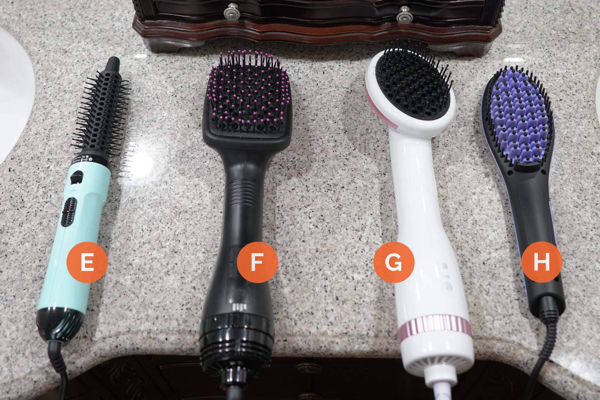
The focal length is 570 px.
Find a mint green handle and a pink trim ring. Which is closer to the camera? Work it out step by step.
Mint green handle: at (75, 235), depth ≈ 56.9 cm
Pink trim ring: at (433, 325), depth ≈ 50.5 cm
Comparison: 50.5 < 56.9
Closer: pink trim ring
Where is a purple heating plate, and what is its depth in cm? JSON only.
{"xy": [519, 117], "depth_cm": 62.2}
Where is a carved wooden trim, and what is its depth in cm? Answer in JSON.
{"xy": [309, 36], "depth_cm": 70.3}
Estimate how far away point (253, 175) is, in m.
0.600
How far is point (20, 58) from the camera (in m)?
0.775
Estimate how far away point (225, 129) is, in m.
0.602
